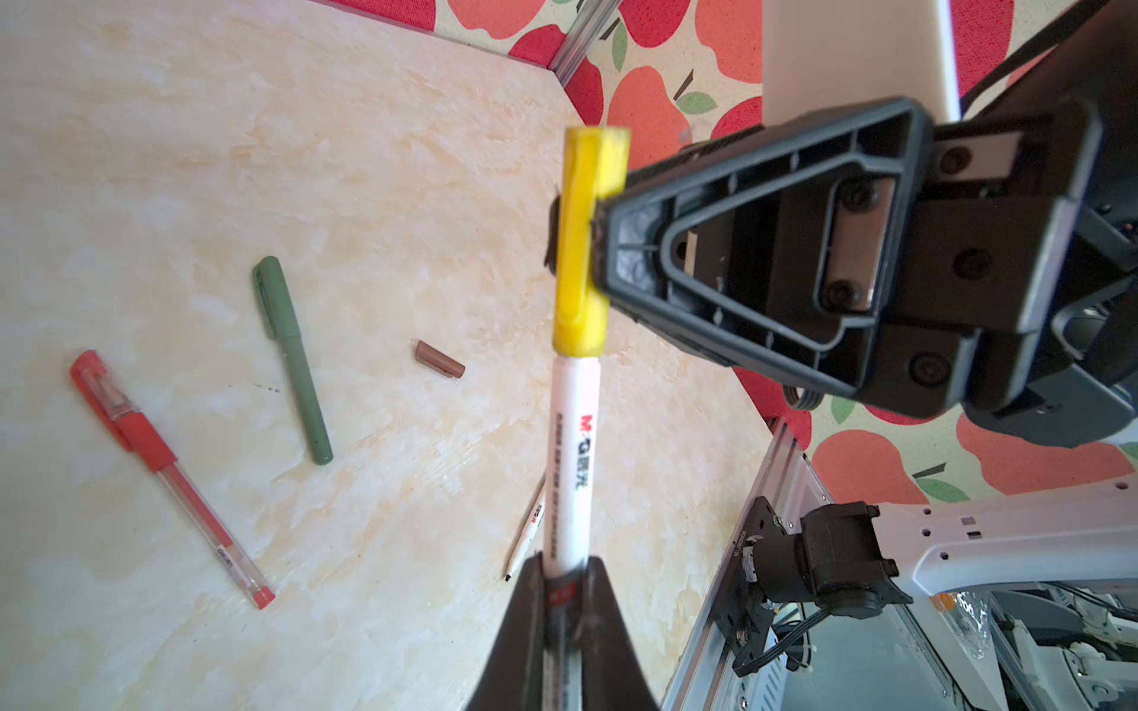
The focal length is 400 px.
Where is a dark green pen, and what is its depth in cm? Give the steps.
Pixel: (270, 285)
Opposite edges: (263, 259), (323, 464)
Apparent span = √((323 − 263)² + (464 − 259)²) = 214 px
Actual span ≈ 13.5 cm
Depth = focal length × actual span / apparent span = 400 × 13.5 / 214 = 25.2 cm
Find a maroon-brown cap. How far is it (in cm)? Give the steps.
Pixel: (428, 356)
Opposite edges: (416, 348), (461, 375)
Apparent span = √((461 − 416)² + (375 − 348)²) = 52 px
Actual span ≈ 4.1 cm
Depth = focal length × actual span / apparent span = 400 × 4.1 / 52 = 31.5 cm
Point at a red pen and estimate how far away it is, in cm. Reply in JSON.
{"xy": [92, 376], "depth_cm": 20.0}
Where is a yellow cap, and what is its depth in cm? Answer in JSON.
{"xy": [594, 146], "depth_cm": 6.8}
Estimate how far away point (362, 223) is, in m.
0.34
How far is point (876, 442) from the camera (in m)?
0.64
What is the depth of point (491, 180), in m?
0.47
